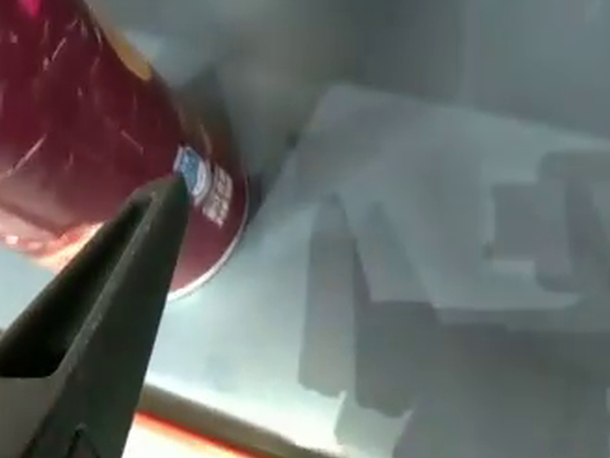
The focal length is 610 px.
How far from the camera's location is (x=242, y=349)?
0.212m

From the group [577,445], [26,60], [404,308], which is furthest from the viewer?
[404,308]

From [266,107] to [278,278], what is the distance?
7.2cm

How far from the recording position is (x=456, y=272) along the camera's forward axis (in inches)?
7.86

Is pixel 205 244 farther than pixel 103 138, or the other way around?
pixel 205 244

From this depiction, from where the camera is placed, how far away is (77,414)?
80 millimetres

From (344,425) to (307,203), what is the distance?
7.8 centimetres

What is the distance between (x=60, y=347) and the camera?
8.8 cm

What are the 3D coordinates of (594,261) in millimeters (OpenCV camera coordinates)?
(94, 11, 189)

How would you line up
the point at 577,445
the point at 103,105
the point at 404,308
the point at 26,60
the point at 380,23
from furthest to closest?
the point at 380,23 → the point at 404,308 → the point at 577,445 → the point at 103,105 → the point at 26,60

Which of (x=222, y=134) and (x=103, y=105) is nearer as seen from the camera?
(x=103, y=105)

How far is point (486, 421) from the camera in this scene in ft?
0.595

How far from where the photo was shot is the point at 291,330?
0.686 ft

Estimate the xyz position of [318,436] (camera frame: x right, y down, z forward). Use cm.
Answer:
(0.5, 6.6, 19.5)

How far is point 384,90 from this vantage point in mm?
231

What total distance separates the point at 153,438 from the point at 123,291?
135 mm

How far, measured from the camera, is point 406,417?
188 mm

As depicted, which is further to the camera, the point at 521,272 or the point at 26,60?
the point at 521,272

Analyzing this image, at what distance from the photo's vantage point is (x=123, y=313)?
0.095m

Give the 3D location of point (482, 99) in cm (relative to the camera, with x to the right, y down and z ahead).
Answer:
(6.6, -4.8, 21.9)

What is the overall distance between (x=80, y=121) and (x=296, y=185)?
0.097m

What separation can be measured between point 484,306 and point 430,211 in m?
0.038

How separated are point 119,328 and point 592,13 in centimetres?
21.1
